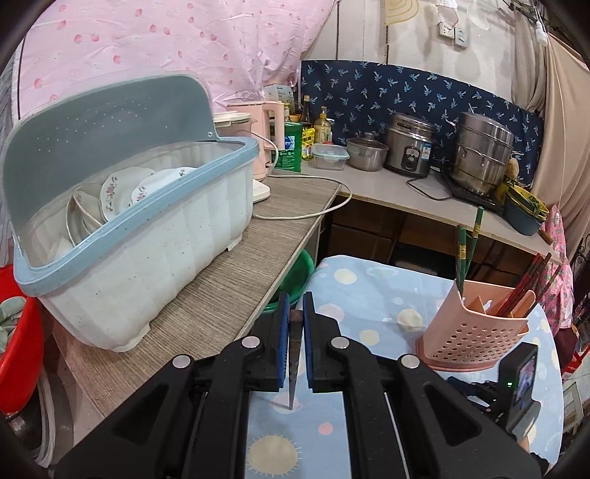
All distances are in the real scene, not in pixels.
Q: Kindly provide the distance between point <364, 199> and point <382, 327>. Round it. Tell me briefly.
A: About 44 cm.
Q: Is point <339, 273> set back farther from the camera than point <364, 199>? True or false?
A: False
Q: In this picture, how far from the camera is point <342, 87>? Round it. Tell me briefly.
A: Somewhere near 99 cm.
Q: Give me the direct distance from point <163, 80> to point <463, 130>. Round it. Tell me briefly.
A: approx 98 cm
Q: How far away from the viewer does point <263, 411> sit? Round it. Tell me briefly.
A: Roughly 24 cm.
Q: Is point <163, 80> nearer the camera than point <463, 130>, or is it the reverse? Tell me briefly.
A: Point <163, 80> is nearer the lens.
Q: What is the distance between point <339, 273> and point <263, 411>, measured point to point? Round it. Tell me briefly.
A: Around 31 cm, point to point.
